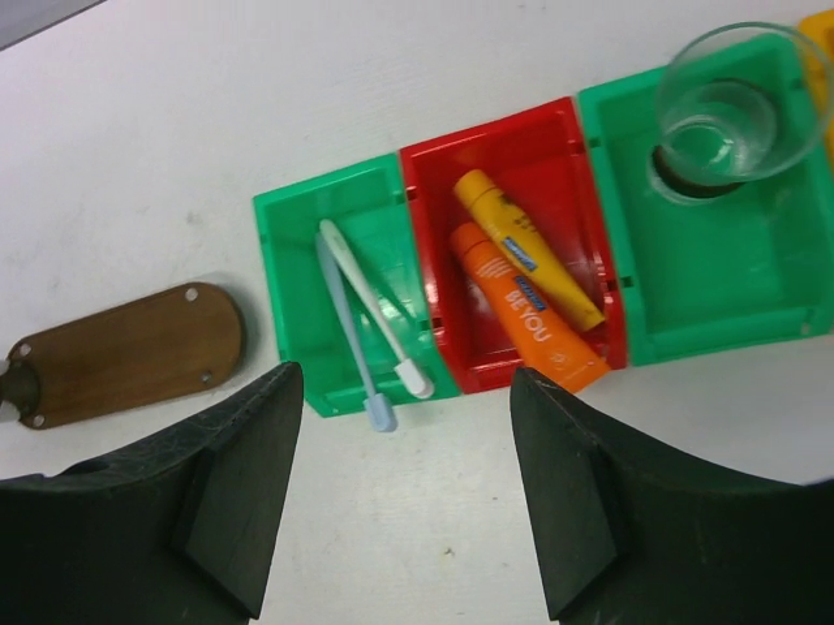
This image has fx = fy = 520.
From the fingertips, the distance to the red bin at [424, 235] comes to 21.0 centimeters.
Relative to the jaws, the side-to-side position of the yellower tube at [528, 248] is 8.5 centimeters right.
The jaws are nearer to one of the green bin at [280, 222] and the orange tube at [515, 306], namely the orange tube.
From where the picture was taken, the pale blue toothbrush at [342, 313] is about 41.5 centimeters away.
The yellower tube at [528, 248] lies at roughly 36.9 centimeters from the camera.
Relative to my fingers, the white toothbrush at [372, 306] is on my left.
